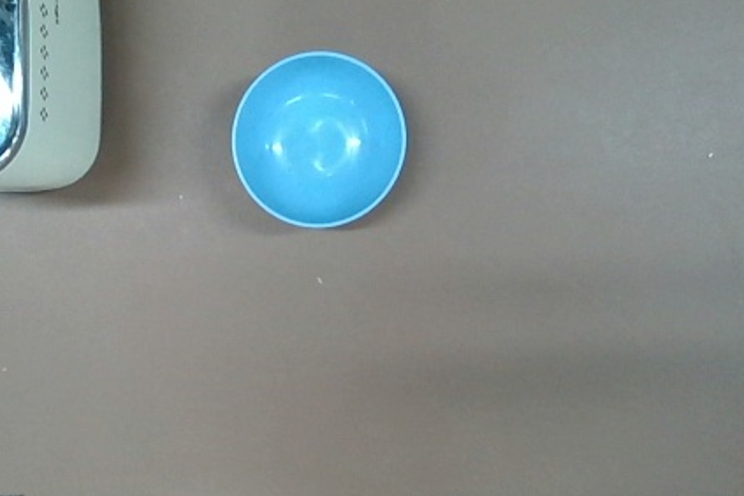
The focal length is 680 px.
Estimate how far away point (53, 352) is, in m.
0.617
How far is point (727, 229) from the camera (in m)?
0.567
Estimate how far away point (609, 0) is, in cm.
55.0
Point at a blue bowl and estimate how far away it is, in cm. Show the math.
Location: (319, 139)
Edges: (319, 51), (319, 227)
Apparent size = 227 - 51 = 176 px
Actual size ≈ 13.9 cm
Depth = focal length × actual size / apparent size = 680 × 13.9 / 176 = 53.7 cm
